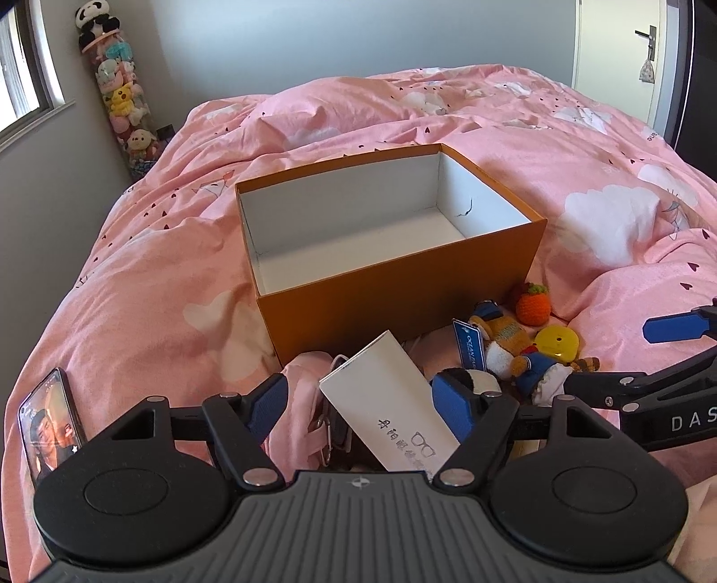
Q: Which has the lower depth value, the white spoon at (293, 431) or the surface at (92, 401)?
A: Not in this picture.
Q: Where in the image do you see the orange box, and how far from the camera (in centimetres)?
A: (403, 287), 28.7 centimetres
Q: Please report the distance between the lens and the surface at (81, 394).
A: 17.9 centimetres.
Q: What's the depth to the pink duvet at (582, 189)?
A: 34.3 centimetres.
